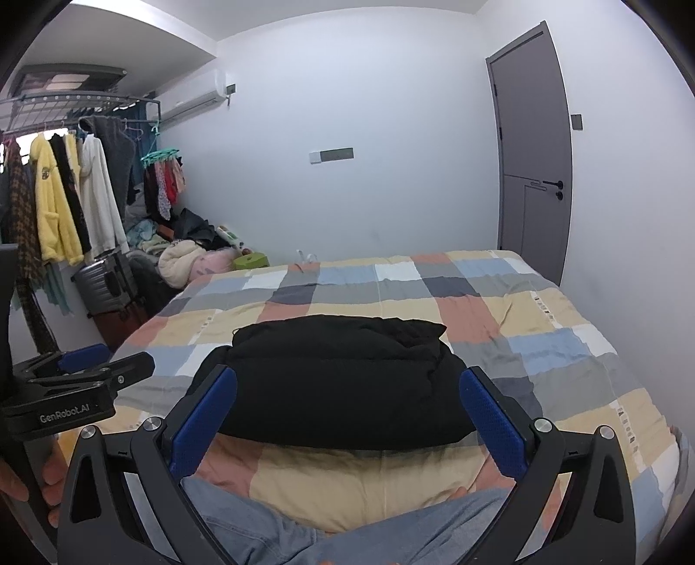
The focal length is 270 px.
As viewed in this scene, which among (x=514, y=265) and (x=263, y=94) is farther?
(x=263, y=94)

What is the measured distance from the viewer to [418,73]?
1.53 metres

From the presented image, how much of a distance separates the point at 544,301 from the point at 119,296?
2.49 metres

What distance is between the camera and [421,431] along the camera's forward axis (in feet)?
1.21

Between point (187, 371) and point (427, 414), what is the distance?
2.233ft

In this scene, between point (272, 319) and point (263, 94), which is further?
point (263, 94)

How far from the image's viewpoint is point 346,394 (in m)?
0.41

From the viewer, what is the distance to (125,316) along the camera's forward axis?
1540mm

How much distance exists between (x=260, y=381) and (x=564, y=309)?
93.4cm

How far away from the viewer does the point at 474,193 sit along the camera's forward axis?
1.91 meters

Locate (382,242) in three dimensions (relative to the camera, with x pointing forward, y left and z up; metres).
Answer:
(2.164, -0.301, 0.401)

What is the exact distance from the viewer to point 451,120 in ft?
5.49

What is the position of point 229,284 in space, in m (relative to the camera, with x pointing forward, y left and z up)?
(1.222, 0.569, 0.035)

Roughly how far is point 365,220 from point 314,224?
16.52 inches

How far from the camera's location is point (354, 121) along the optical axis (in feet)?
5.77

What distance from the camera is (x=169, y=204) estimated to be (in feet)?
5.46

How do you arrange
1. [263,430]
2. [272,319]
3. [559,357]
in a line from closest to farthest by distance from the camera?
[263,430]
[559,357]
[272,319]
